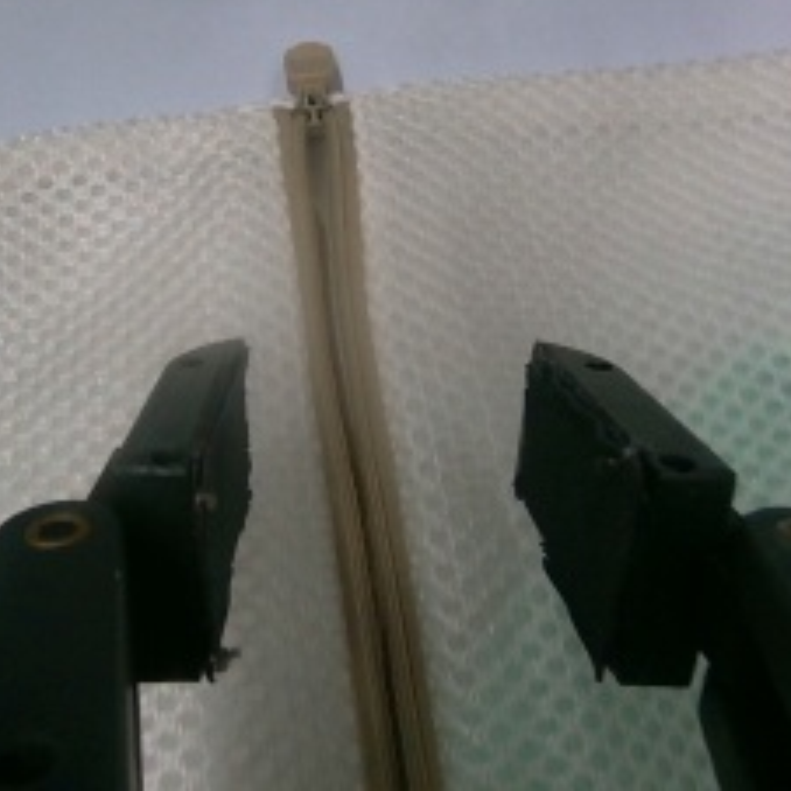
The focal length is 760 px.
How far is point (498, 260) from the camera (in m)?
0.149
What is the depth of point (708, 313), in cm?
14.6
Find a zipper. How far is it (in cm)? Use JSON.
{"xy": [320, 166], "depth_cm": 15.4}
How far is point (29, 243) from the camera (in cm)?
15.0
